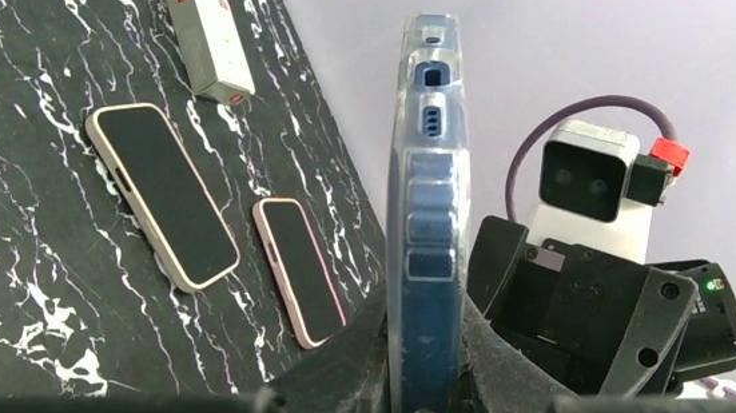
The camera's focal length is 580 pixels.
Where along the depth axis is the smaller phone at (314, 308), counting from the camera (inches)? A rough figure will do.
That's 22 in.
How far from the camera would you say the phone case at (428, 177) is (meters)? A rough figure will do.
Roughly 0.09 m.
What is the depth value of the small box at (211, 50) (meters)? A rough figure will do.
The camera is 0.54 m from the small box at (211, 50).
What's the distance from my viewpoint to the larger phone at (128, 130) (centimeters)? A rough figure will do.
It's about 44 cm away.
